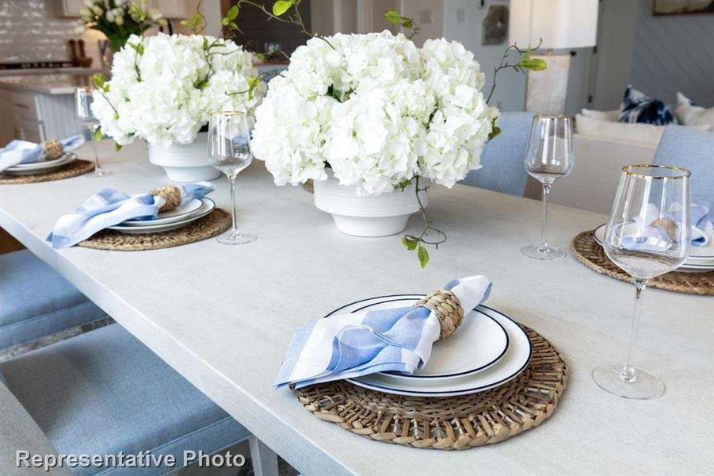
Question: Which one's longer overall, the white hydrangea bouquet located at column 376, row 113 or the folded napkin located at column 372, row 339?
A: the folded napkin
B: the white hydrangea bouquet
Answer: B

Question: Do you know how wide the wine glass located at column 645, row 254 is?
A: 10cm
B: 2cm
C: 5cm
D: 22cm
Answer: A

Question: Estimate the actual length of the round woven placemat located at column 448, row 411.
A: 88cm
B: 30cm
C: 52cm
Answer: B

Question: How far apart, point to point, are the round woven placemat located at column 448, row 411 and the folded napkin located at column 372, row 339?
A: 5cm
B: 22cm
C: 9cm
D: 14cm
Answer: D

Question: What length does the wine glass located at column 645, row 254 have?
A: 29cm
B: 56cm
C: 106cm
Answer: A

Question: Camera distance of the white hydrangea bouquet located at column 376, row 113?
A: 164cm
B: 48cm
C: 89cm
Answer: A

